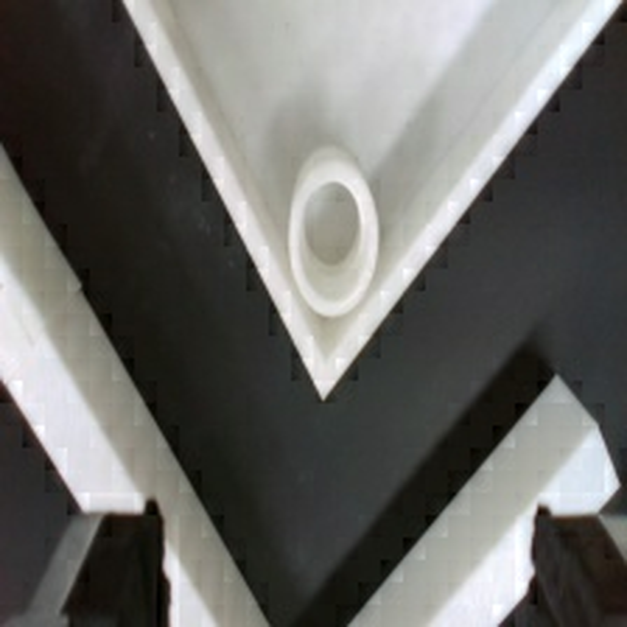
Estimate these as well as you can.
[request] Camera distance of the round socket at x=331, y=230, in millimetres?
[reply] 189 millimetres
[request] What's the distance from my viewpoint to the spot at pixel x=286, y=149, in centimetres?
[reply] 18.2 centimetres
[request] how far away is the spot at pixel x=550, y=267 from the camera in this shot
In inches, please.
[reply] 7.7 inches
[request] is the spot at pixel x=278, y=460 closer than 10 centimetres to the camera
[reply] no
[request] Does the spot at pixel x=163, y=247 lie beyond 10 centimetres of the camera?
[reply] yes
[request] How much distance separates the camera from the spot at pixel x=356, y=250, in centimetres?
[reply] 18.2 centimetres
